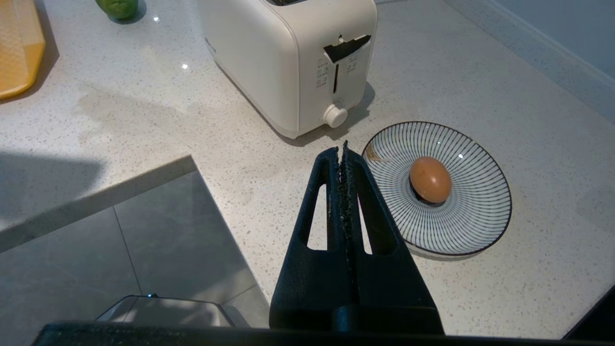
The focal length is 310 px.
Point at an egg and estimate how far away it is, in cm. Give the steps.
Pixel: (430, 177)
Opposite edges: (413, 162), (448, 196)
Apparent span = √((448 − 413)² + (196 − 162)²) = 49 px
Physical span ≈ 5.6 cm
Distance from the camera = focal length × physical span / apparent span = 310 × 5.6 / 49 = 35.4 cm
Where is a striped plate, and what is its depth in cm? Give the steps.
Pixel: (455, 228)
Opposite edges: (411, 121), (476, 252)
Apparent span = √((476 − 411)² + (252 − 121)²) = 146 px
Physical span ≈ 18.1 cm
Distance from the camera = focal length × physical span / apparent span = 310 × 18.1 / 146 = 38.4 cm
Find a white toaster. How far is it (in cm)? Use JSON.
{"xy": [289, 46], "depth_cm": 28.6}
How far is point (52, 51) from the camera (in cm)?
47.2
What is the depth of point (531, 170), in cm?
42.6
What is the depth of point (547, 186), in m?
0.41
